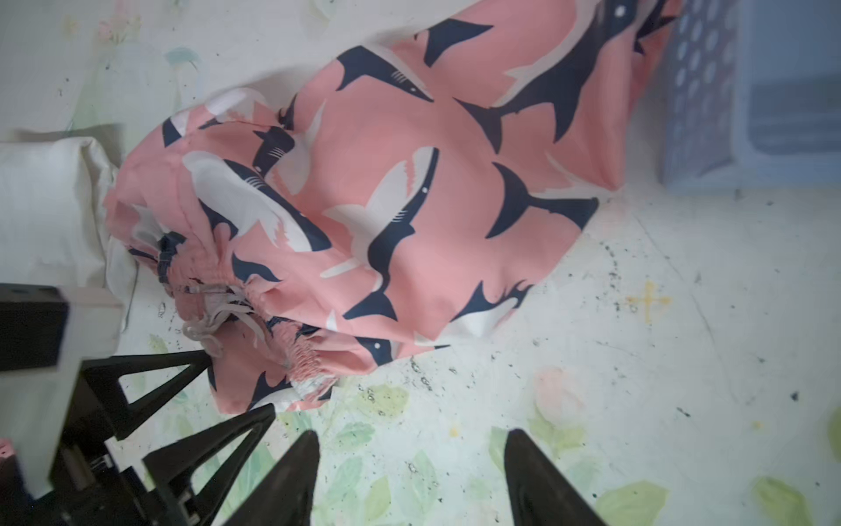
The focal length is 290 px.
How far apart are the fingertips and the pink garment at (348, 232)? Tell me briefly.
It measures 137 millimetres.
What distance is the yellow cross at (646, 300) from the robot's fingertips? Tell me briefly.
roughly 202 millimetres
